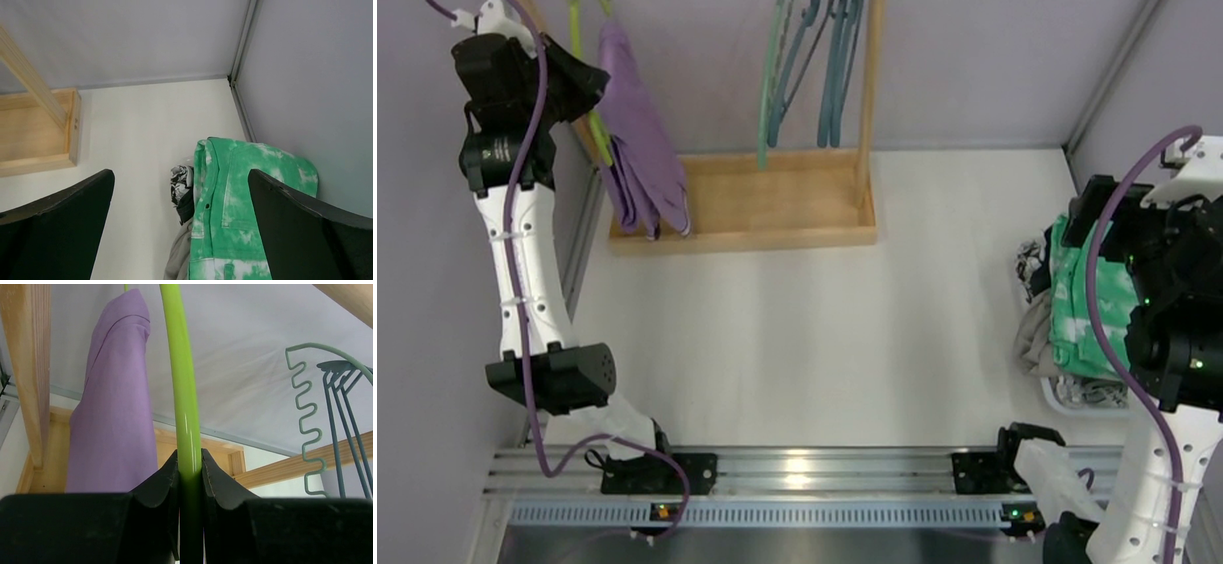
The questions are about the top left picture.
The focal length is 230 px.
| camera depth of the surface at [156, 225] (mm) | 529 |
| distance camera to the surface at [160, 191] (mm) | 571 |
| viewer distance to the surface at [357, 212] (mm) | 356 |
